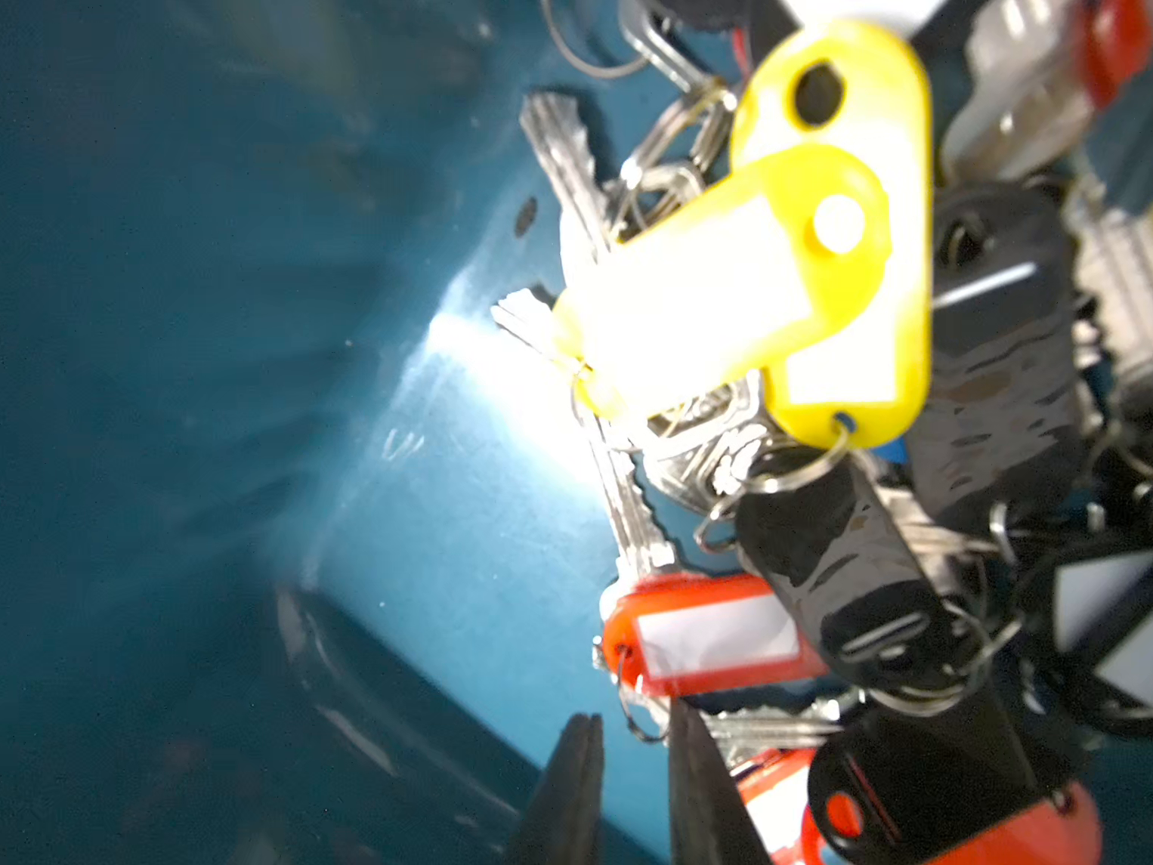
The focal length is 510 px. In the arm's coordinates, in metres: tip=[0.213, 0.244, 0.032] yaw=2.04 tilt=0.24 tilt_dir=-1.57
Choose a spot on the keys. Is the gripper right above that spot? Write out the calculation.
Keys: at (700, 461)
Going straight down, the gripper lands at: (652, 694)
Offset right in the picture ≈ 0.007 m
Offset up in the picture ≈ 0.048 m
Picture right, in the arm's axes = (cos(yaw), sin(yaw)) = (cos(2.04), sin(2.04)) = (-0.452, 0.892)
Picture up, in the arm's axes = (-sin(yaw), cos(yaw)) = (-0.892, -0.452)
Move = offset right × picture right + offset up × picture up = 0.007 × (-0.452, 0.892) + 0.048 × (-0.892, -0.452) = (-0.046, -0.015) m
New position = tip + move = (0.213, 0.244) + (-0.046, -0.015) = (0.167, 0.229) m
Distance to move = √((-0.046)² + (-0.015)²) = 0.048 m
Lined up (within 0.02 m)? 0.048 ≥ 0.02, so no
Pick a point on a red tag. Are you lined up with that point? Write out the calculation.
Red tag: at (708, 633)
Going straight down, the gripper lands at: (652, 694)
Offset right in the picture ≈ 0.011 m
Offset up in the picture ≈ 0.016 m
Picture right, in the arm's axes = (cos(yaw), sin(yaw)) = (cos(2.04), sin(2.04)) = (-0.452, 0.892)
Picture up, in the arm's axes = (-sin(yaw), cos(yaw)) = (-0.892, -0.452)
Move = offset right × picture right + offset up × picture up = 0.011 × (-0.452, 0.892) + 0.016 × (-0.892, -0.452) = (-0.019, 0.003) m
New position = tip + move = (0.213, 0.244) + (-0.019, 0.003) = (0.194, 0.247) m
Distance to move = √((-0.019)² + 0.003²) = 0.019 m
Lined up (within 0.02 m)? 0.019 < 0.02, so yes
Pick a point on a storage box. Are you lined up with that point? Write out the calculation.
Storage box: at (157, 313)
Going straight down, the gripper lands at: (652, 694)
Offset right in the picture ≈ -0.047 m
Offset up in the picture ≈ 0.074 m
Picture right, in the arm's axes = (cos(yaw), sin(yaw)) = (cos(2.04), sin(2.04)) = (-0.452, 0.892)
Picture up, in the arm's axes = (-sin(yaw), cos(yaw)) = (-0.892, -0.452)
Move = offset right × picture right + offset up × picture up = -0.047 × (-0.452, 0.892) + 0.074 × (-0.892, -0.452) = (-0.045, -0.075) m
New position = tip + move = (0.213, 0.244) + (-0.045, -0.075) = (0.168, 0.169) m
Distance to move = √((-0.045)² + (-0.075)²) = 0.087 m
Lined up (within 0.02 m)? 0.087 ≥ 0.02, so no
